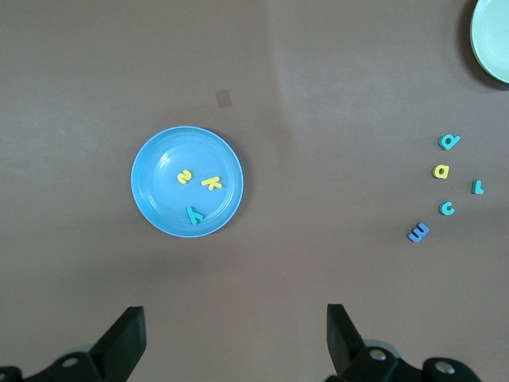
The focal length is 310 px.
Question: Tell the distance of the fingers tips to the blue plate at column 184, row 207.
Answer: About 0.424 metres

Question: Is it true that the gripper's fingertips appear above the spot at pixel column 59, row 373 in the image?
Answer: Yes

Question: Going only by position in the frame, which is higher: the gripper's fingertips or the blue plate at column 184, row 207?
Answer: The blue plate at column 184, row 207

